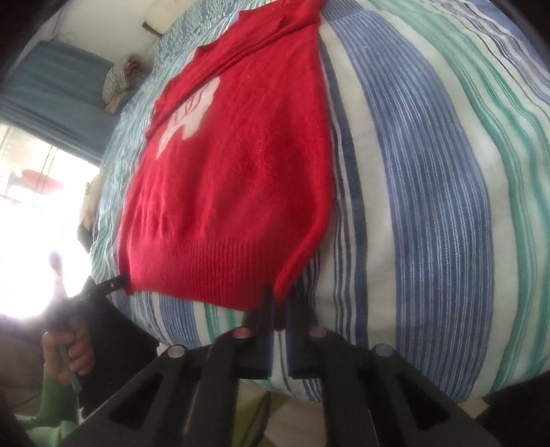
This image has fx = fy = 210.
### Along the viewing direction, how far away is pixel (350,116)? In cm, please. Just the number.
9.8

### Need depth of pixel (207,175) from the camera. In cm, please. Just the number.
15.9

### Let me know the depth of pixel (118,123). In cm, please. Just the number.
96.6

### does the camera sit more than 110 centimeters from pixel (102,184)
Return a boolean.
False

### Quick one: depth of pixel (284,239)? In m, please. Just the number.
0.110

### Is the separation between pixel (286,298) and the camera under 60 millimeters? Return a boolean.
False

